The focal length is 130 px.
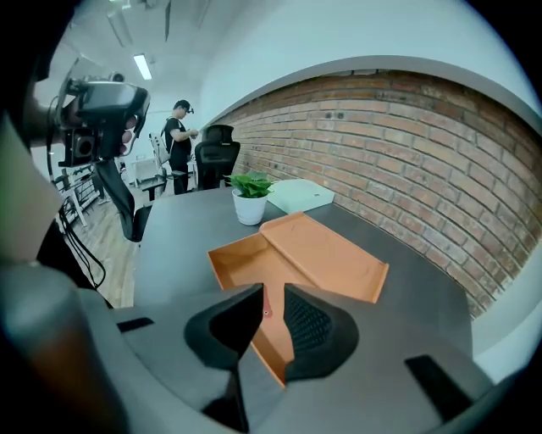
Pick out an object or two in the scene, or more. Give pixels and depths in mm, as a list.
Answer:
- person (179, 136): 1222 mm
- box floor (241, 258): 279 mm

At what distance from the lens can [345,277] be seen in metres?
0.191

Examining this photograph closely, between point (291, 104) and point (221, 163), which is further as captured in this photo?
point (221, 163)

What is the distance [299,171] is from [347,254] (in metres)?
0.696

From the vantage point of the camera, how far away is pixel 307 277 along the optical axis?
0.196 meters

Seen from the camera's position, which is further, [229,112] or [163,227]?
[229,112]

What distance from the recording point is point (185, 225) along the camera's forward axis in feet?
1.214

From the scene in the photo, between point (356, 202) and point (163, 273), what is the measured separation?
762 mm

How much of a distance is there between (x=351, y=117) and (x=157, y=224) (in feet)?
3.032

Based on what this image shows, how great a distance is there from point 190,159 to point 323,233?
1.938 meters

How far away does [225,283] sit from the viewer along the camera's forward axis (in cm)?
22.7

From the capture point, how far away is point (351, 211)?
23.13 inches

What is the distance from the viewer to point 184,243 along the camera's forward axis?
1.006ft

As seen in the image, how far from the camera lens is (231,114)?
1463 mm

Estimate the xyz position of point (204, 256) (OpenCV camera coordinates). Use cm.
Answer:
(-16.3, 9.0, 28.4)

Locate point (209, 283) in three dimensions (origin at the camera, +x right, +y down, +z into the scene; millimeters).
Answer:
(-125, 130, 228)

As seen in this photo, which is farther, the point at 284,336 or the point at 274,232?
the point at 274,232

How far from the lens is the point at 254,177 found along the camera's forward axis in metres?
0.397
